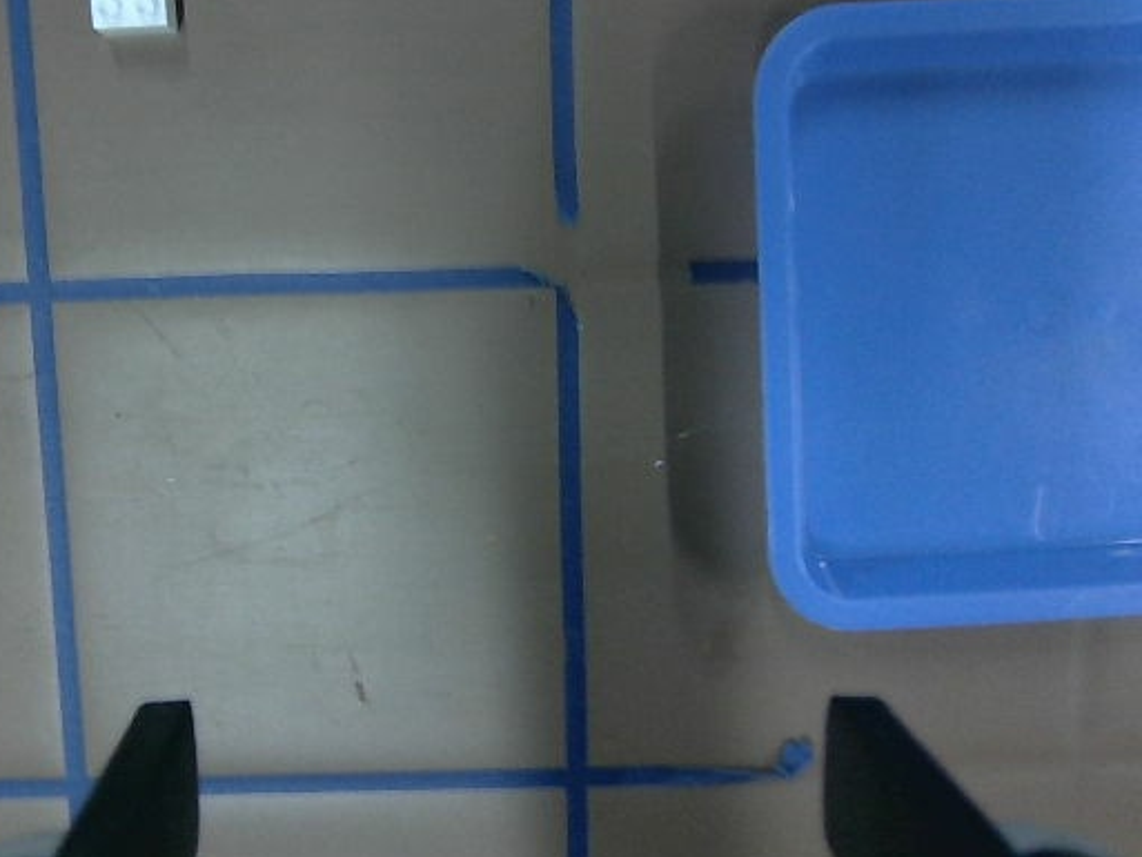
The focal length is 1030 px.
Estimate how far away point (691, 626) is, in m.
0.428
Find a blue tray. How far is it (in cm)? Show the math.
Pixel: (951, 141)
Edge pixels: (949, 1), (949, 624)
Apparent span = 624 - 1 = 623 px
Actual span ≈ 23.3 cm
Distance from the camera = focal length * actual span / apparent span = 1030 * 23.3 / 623 = 38.5 cm
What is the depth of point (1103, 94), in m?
0.401
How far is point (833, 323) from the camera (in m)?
0.411
